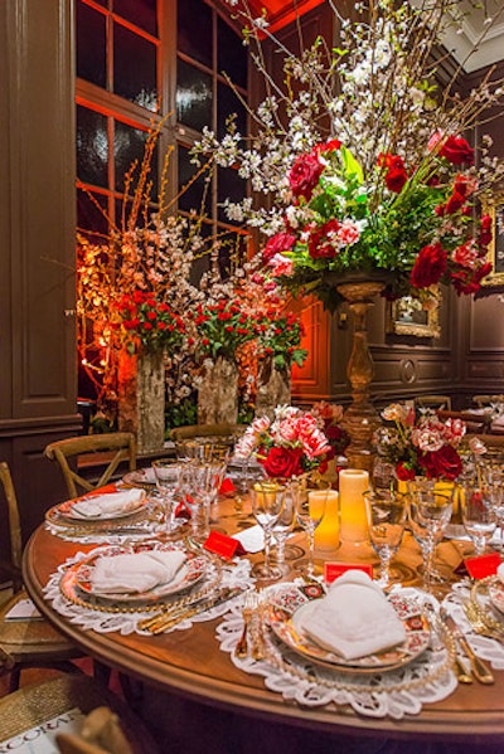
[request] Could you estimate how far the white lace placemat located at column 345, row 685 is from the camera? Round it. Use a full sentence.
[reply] From where the picture was taken, the white lace placemat located at column 345, row 685 is about 1.0 m away.
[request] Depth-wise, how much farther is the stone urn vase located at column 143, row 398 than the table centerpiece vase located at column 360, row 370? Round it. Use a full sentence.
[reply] From the camera, the stone urn vase located at column 143, row 398 is more distant than the table centerpiece vase located at column 360, row 370 by 1.4 m.
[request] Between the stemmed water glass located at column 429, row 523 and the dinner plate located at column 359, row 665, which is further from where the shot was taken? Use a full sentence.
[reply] Checking the dinner plate located at column 359, row 665 against the stemmed water glass located at column 429, row 523, the farther from the camera turns out to be the stemmed water glass.
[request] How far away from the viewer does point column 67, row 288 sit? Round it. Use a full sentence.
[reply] The estimated depth of point column 67, row 288 from the camera is 3.1 m.
